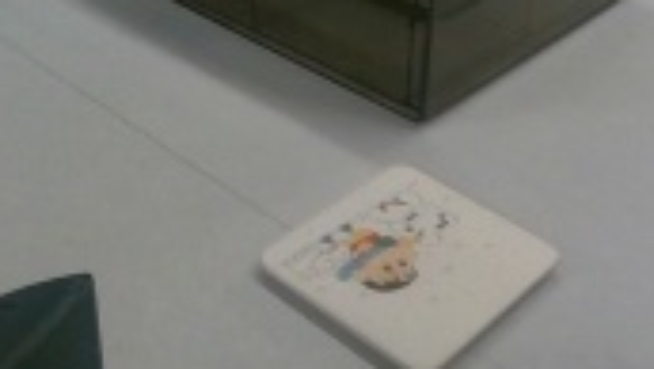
please estimate depth for the spot at (568,180)
Write numbers in words.
Two hundred forty-three millimetres

Please tell me whether the spot at (648,325) or the spot at (401,17) is farther from the camera.
The spot at (401,17)

Estimate depth: the spot at (606,135). Write numbers in words.
Two hundred sixty-one millimetres

